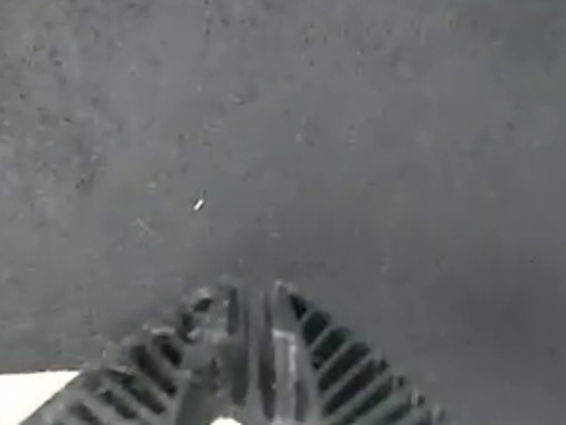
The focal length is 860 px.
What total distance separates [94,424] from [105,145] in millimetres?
102

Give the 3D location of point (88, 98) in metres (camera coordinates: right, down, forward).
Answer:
(-0.042, -0.025, 0.188)

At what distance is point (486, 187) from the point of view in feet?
0.614

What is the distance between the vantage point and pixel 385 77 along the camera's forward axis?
0.179 m

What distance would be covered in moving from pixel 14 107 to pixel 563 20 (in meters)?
0.117

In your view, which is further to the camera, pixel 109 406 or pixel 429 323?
pixel 429 323

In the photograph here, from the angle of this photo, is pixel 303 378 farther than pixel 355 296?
No

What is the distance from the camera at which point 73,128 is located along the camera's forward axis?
0.629ft

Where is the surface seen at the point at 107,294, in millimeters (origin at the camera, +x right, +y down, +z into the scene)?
(-42, 20, 209)

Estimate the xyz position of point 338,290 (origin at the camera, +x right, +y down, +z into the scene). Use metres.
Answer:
(0.013, 0.019, 0.203)

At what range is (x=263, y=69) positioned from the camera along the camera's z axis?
18.1 cm

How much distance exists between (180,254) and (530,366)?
89mm

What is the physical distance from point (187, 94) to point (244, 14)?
0.071 feet

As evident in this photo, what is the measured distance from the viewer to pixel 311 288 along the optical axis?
0.667 feet

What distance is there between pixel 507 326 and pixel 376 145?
0.056 meters

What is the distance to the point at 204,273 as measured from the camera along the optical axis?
0.671 feet

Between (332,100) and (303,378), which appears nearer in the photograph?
(303,378)

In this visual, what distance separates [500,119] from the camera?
0.180 metres

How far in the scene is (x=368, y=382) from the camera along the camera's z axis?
10.7cm

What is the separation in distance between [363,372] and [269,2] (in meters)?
0.091

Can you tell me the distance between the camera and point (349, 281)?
0.660 feet
